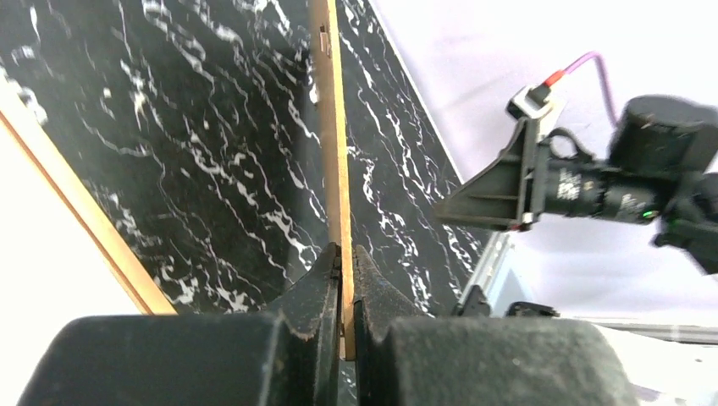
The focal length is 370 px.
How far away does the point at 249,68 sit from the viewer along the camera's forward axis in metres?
0.437

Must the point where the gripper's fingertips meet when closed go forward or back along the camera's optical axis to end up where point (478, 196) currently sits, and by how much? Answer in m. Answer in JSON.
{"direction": "forward", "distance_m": 0.204}

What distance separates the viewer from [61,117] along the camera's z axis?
29.9 cm

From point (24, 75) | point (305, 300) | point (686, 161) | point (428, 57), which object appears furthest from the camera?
point (428, 57)

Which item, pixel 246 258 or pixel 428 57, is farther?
pixel 428 57

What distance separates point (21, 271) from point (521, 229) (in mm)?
433

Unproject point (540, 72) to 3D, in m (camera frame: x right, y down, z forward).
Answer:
(0.314, -0.224, 0.605)

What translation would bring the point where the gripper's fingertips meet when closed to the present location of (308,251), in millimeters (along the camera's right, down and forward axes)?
(-51, 37, 294)

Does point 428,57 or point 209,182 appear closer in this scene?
point 209,182

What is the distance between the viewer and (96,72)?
0.324m

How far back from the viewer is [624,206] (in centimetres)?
34.7

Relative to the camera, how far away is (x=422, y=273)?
589 millimetres

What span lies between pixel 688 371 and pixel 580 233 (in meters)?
0.335

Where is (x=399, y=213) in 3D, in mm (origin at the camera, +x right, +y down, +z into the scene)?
(74, 11, 578)

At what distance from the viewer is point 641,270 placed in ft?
2.304

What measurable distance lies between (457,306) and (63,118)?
59.8 cm

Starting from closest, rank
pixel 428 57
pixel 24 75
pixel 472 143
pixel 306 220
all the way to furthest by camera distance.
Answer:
pixel 24 75
pixel 306 220
pixel 428 57
pixel 472 143

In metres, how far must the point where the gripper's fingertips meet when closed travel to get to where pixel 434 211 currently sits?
0.232

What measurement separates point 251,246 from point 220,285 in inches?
2.05

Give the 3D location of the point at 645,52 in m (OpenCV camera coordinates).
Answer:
(0.423, -0.222, 0.521)

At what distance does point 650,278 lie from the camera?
0.703m

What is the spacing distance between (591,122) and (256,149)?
1.793ft

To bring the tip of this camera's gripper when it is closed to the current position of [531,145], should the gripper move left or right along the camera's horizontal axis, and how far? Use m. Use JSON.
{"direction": "right", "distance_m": 0.168}

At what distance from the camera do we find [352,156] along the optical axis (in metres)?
0.531

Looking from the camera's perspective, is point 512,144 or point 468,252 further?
point 468,252

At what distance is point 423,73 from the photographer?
0.709 metres

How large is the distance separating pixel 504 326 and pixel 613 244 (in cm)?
83.5
